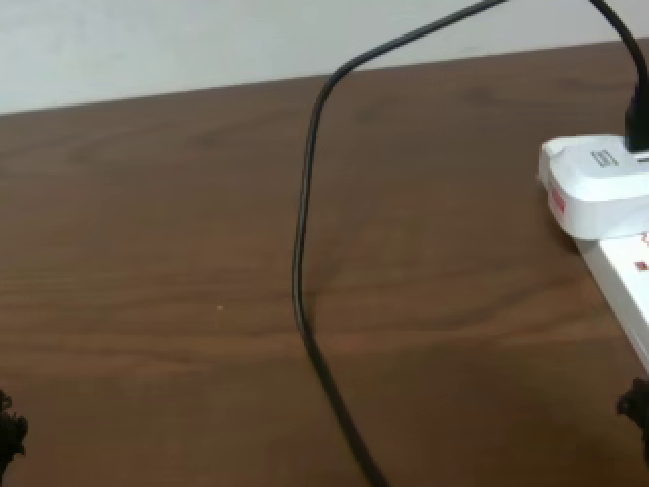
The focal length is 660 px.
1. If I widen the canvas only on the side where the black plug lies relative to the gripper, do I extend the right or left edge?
right
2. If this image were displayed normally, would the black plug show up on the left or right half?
right
